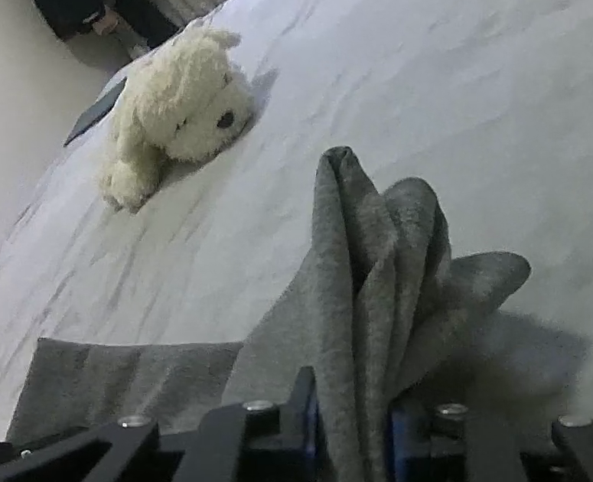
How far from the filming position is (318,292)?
5.14 inches

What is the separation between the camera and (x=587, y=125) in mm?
245

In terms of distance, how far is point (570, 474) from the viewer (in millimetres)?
67

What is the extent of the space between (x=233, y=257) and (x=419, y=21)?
265 mm

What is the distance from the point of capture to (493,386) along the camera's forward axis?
0.626 ft

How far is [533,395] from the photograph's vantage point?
17.7 cm

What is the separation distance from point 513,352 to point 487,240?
64 millimetres

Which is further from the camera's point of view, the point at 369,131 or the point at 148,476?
the point at 369,131

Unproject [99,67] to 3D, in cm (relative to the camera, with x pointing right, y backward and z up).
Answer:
(-89.1, -239.0, 77.1)

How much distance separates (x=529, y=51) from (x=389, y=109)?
0.353 feet

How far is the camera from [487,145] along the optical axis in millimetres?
289

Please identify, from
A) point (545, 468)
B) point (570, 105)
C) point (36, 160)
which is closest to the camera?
point (545, 468)

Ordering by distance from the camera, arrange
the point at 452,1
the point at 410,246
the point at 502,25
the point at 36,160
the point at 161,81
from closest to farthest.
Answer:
the point at 410,246 → the point at 502,25 → the point at 452,1 → the point at 161,81 → the point at 36,160

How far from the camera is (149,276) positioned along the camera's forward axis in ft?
1.569

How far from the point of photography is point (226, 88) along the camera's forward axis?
1.895 feet

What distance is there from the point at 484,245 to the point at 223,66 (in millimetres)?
413

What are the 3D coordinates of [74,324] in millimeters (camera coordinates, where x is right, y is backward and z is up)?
(-218, -530, -80)

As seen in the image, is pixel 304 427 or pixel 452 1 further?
pixel 452 1

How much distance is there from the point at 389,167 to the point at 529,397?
0.188 metres

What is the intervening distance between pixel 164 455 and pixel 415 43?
42.7 cm

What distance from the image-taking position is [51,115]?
6.940ft

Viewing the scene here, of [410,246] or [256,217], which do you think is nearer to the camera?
[410,246]

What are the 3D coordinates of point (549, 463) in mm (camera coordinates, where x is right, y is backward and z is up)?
(36, -72, -32)
